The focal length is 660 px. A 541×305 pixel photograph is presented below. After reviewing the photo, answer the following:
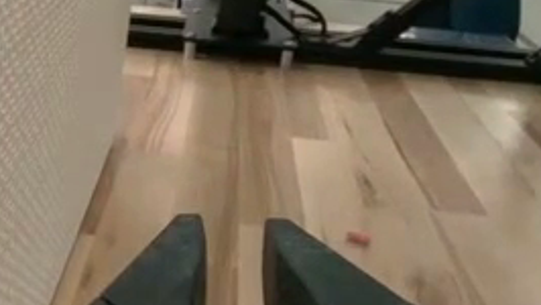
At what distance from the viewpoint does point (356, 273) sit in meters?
0.088

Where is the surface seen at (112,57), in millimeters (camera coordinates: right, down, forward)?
(-102, -61, 415)

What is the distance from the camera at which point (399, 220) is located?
0.478 metres

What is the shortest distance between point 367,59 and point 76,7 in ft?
1.804

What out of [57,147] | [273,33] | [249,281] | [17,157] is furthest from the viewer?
[273,33]

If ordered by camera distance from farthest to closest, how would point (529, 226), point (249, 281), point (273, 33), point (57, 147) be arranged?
point (273, 33)
point (529, 226)
point (249, 281)
point (57, 147)

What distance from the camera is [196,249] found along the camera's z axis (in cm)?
9.4

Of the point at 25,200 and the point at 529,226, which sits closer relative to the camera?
the point at 25,200

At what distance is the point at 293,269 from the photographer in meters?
0.087

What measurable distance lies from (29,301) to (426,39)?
66.0 centimetres

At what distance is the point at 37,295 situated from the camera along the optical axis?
293 mm

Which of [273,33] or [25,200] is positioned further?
[273,33]

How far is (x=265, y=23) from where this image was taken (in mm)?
771

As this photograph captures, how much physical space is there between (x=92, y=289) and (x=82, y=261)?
2.7cm

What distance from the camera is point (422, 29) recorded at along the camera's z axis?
2.842ft

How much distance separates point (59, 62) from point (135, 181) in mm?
228

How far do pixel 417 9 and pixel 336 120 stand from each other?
0.735 ft

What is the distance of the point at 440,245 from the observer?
45.4 cm

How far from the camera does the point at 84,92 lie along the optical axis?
0.330 metres

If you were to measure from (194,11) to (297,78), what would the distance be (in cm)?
17.4

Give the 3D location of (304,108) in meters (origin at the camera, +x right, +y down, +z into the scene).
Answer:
(0.030, -0.042, 0.644)

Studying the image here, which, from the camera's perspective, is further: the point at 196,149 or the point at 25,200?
the point at 196,149

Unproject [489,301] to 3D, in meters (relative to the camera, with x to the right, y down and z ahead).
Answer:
(0.125, 0.087, 0.406)
